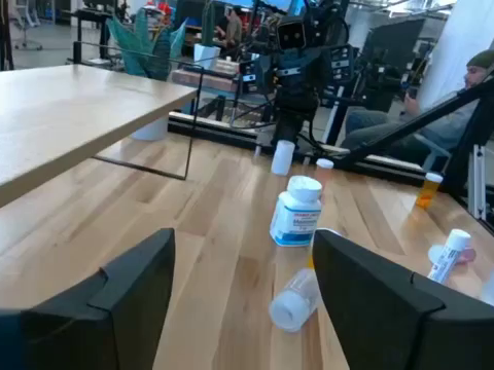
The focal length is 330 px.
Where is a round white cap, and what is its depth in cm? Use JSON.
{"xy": [287, 307], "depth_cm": 29.0}
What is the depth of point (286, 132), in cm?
71.6
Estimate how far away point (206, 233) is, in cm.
41.7
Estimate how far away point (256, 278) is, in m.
0.357
